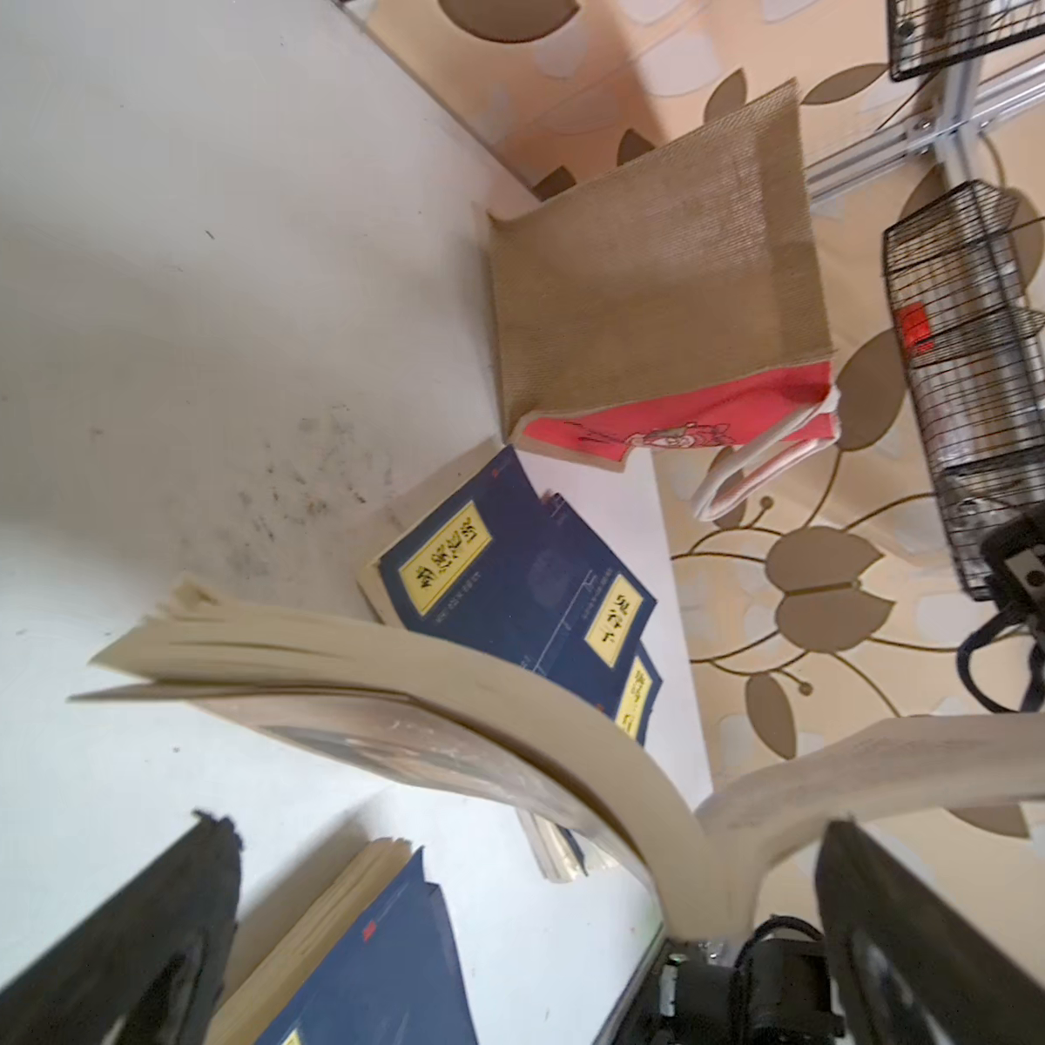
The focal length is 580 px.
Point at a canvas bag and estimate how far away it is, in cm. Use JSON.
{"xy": [656, 280], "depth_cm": 43.3}
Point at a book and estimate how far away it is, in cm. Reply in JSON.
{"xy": [360, 977], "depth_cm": 23.7}
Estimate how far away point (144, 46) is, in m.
0.273
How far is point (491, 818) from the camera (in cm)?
37.0
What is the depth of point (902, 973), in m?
0.073
